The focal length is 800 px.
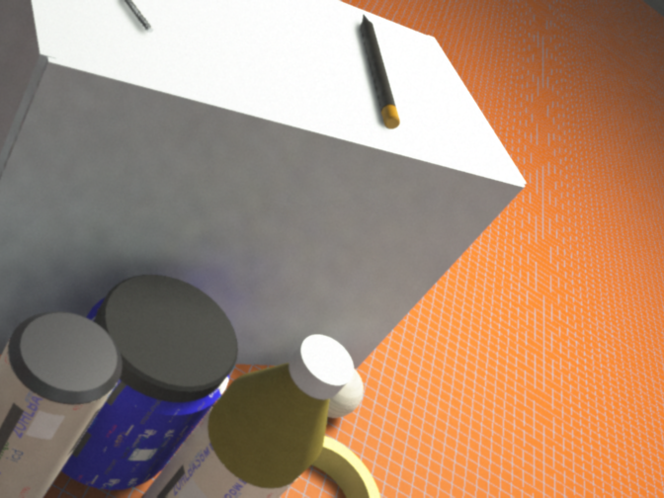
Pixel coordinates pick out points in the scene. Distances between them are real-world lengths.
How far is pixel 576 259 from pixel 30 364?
2.768ft

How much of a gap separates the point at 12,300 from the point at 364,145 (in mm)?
229

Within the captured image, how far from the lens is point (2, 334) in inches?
19.95

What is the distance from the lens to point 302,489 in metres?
0.572

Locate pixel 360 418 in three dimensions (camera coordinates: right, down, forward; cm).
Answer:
(2.3, 13.8, 65.0)

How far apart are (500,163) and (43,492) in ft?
1.176

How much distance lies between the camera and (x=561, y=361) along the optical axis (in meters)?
0.874

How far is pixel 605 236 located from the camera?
1.176 metres

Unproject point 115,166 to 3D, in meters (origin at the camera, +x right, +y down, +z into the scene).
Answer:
(-0.114, -0.044, 0.430)

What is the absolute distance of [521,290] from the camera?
0.931 meters

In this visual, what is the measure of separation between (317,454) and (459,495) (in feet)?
0.881

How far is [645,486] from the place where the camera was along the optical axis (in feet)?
2.614

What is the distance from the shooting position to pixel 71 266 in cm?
47.9

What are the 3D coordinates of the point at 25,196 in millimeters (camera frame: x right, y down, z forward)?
(-160, -28, 427)

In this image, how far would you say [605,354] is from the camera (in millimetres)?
936

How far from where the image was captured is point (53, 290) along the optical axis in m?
0.491

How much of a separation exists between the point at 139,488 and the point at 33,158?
22.1cm
